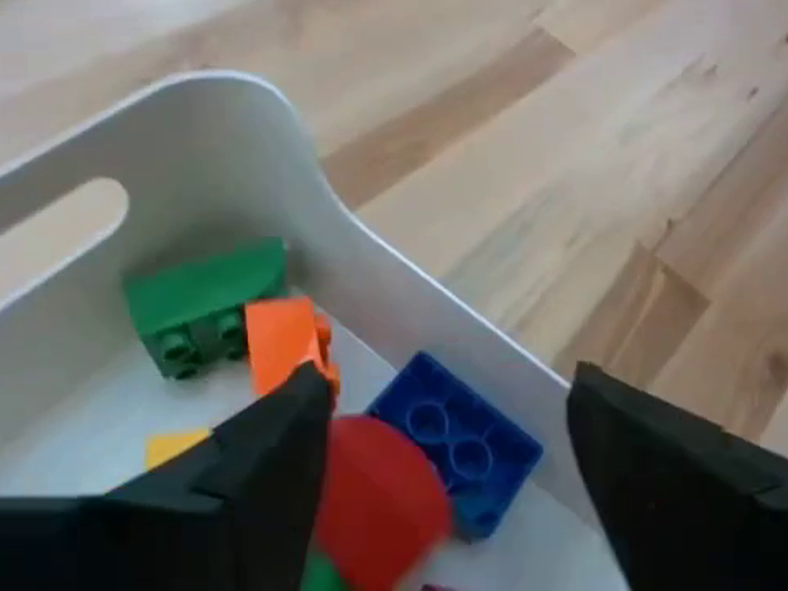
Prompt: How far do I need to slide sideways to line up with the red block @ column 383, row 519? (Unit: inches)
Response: 0.5 to the left

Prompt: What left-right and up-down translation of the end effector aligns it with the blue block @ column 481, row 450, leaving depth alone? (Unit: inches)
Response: 0.5 to the right; 1.4 down

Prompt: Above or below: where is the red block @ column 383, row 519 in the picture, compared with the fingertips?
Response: below

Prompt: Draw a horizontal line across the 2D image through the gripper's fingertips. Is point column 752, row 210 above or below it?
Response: above

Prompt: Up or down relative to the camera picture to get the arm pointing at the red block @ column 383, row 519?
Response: down

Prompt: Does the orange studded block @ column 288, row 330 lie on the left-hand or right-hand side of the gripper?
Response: left

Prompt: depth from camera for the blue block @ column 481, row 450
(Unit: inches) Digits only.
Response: 6.0

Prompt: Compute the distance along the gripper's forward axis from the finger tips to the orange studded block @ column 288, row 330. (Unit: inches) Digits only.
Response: 1.4

